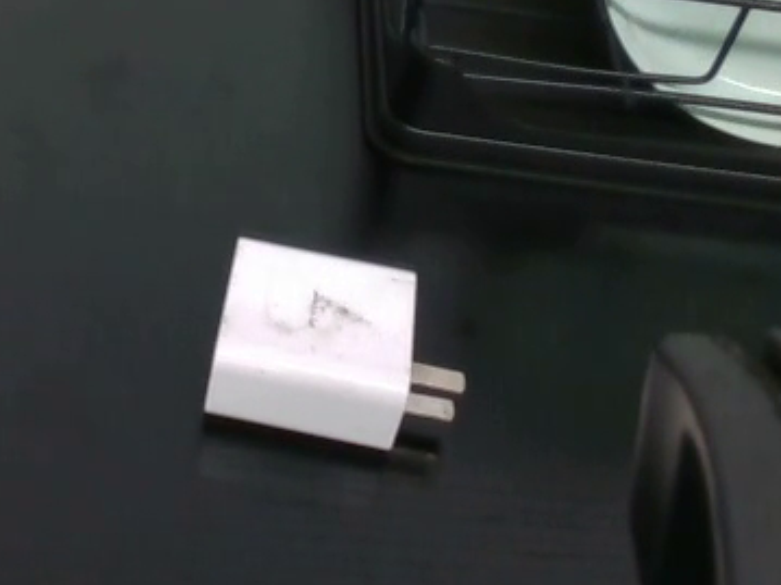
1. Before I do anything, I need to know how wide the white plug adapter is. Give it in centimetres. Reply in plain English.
Maybe 5 centimetres.
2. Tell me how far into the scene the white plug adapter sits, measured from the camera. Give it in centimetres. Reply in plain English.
The depth is 36 centimetres.
